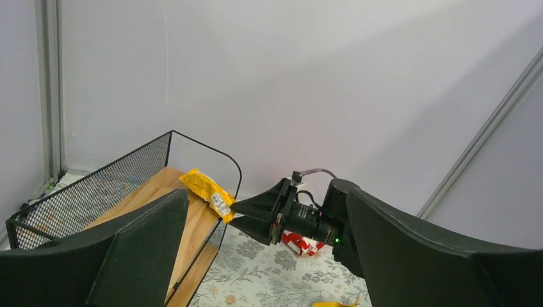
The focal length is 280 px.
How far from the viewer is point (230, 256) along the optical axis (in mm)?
624

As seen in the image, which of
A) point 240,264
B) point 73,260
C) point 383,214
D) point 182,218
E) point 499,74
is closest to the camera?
point 73,260

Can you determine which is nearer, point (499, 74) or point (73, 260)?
point (73, 260)

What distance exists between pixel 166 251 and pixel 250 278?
0.525 metres

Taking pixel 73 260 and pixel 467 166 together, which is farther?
pixel 467 166

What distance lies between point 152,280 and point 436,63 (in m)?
0.851

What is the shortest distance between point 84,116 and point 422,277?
0.762 metres

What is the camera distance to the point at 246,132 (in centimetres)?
74.2

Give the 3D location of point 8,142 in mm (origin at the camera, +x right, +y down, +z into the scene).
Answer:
(-485, -25, 499)

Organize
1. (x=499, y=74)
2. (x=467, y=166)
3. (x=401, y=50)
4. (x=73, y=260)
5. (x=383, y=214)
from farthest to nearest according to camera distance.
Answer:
(x=467, y=166) → (x=499, y=74) → (x=401, y=50) → (x=383, y=214) → (x=73, y=260)

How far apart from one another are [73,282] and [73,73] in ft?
2.272

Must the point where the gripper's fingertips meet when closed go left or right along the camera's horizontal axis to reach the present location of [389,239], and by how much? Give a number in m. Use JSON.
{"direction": "right", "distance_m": 0.044}

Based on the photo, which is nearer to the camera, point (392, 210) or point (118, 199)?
point (392, 210)

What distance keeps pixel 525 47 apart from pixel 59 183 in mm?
1265

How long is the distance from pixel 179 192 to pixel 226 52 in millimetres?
557

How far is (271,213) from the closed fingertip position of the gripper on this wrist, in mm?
311

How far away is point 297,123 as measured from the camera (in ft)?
2.479

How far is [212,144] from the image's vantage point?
0.743 m

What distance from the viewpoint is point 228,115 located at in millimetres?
709

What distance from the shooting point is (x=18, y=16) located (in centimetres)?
46.0

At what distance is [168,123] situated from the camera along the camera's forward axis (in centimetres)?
69.2

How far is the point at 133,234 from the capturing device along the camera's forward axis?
0.090 metres

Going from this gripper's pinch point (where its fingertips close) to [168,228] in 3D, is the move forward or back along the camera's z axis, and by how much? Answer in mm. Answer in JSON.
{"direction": "back", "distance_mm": 30}

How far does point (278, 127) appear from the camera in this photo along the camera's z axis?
0.752 m

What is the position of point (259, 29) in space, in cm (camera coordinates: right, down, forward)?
(-2.9, -28.6, 61.4)

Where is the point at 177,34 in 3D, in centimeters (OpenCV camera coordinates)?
(-20.7, -26.4, 59.2)

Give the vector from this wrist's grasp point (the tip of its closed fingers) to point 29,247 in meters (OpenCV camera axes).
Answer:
(-0.265, 0.082, 0.150)
